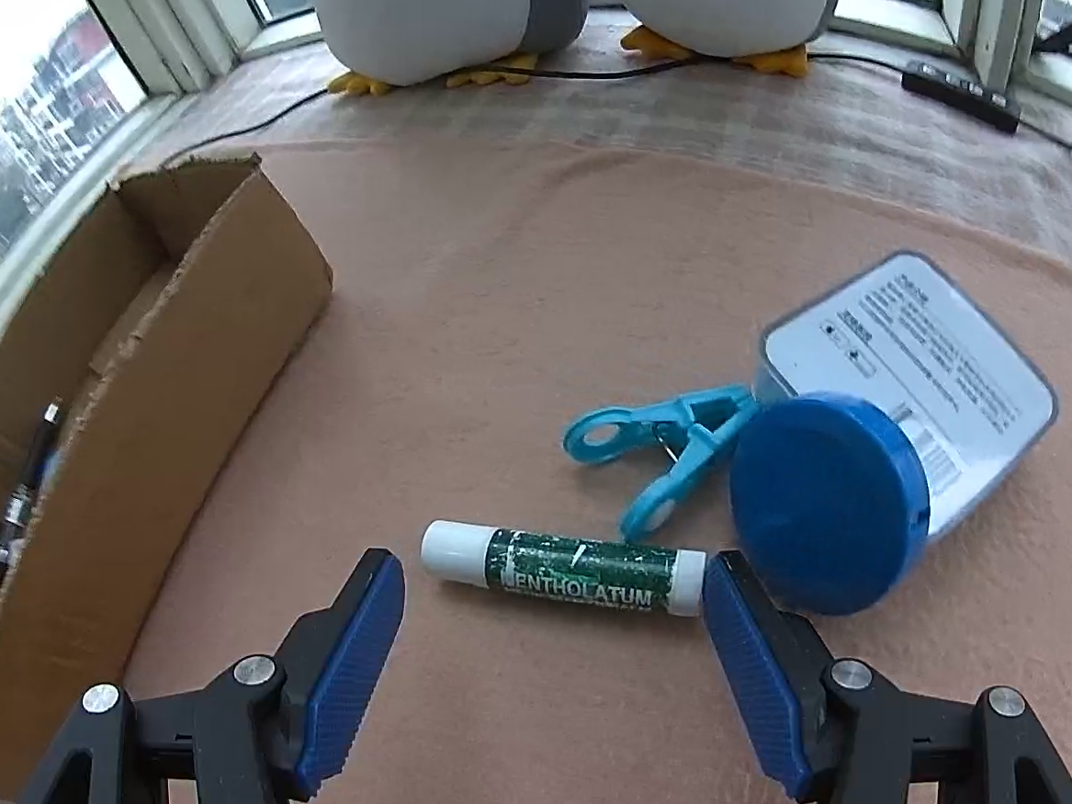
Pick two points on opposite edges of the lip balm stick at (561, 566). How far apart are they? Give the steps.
Actual size ~ 1.5 cm
Edges: (557, 600), (565, 537)
Apparent size = sqrt((565 - 557)**2 + (600 - 537)**2) = 64 px
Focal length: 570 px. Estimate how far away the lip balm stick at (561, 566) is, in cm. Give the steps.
Distance from the camera = focal length * actual size / apparent size = 570 * 1.5 / 64 = 13.4 cm
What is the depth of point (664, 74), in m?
0.260
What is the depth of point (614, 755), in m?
0.117
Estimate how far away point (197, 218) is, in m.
0.218
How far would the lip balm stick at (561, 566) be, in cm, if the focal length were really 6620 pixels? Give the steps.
Distance from the camera = focal length * actual size / apparent size = 6620 * 1.5 / 64 = 155.2 cm
